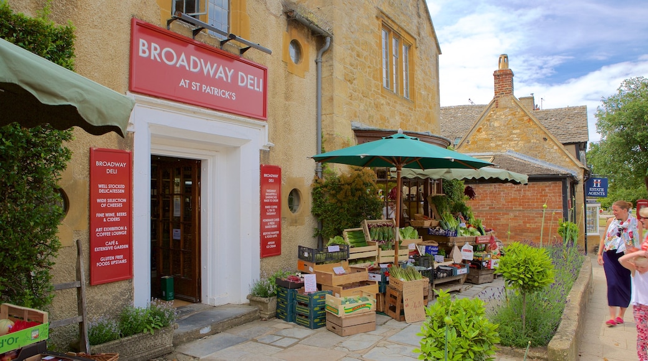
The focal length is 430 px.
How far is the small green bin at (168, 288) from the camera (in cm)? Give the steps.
Opposite edges: (167, 275), (168, 301)
True size ≈ 40.9 cm
Apparent size = sqrt((168 - 167)^2 + (301 - 275)^2) = 26 px
Distance = focal length * true size / apparent size = 430 * 40.9 / 26 = 676.4 cm
